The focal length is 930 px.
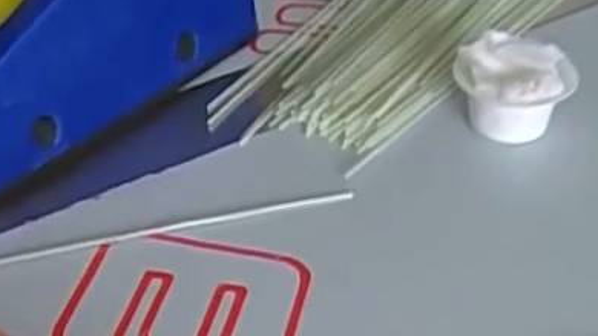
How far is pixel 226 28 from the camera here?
492 millimetres

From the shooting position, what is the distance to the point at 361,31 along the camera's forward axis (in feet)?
1.677

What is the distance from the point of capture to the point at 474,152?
43.9 cm

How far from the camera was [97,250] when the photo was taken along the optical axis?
0.392 metres

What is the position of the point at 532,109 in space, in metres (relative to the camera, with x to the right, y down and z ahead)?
(0.109, -0.027, 0.440)

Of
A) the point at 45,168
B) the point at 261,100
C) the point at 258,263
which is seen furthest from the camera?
the point at 261,100

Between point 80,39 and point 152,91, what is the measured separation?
6.3 cm

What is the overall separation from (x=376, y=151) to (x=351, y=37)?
0.094 meters

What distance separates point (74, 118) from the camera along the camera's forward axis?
433 millimetres

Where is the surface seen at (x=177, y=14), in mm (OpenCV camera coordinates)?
(-61, -76, 459)

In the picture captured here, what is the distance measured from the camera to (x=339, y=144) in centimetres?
44.1

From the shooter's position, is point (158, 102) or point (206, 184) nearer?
point (206, 184)

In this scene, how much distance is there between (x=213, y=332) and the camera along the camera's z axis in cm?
35.7

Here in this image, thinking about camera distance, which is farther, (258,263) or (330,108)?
(330,108)

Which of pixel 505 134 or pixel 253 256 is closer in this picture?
pixel 253 256

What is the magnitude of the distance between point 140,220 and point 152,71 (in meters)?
0.091

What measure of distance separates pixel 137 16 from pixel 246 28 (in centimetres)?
8.2

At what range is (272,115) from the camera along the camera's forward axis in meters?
0.460

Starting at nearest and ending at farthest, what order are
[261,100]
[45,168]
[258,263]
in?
[258,263]
[45,168]
[261,100]

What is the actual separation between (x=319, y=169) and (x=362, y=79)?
0.064 meters

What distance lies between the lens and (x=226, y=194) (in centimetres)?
41.8

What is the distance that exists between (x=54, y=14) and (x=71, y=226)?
0.093 meters

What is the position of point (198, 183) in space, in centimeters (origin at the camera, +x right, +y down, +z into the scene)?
(-4.6, 0.7, 42.5)
